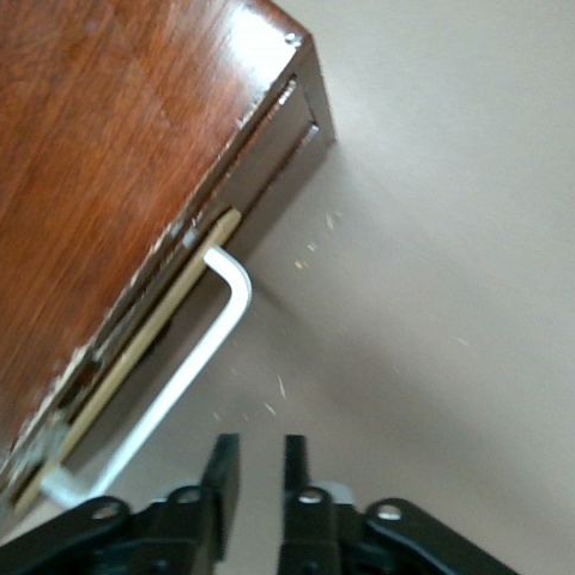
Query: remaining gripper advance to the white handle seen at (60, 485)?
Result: 8.0 centimeters
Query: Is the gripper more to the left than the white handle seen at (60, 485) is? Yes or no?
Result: no
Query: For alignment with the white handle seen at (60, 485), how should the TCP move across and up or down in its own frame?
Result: 11.3 centimeters to the left, then 4.9 centimeters down
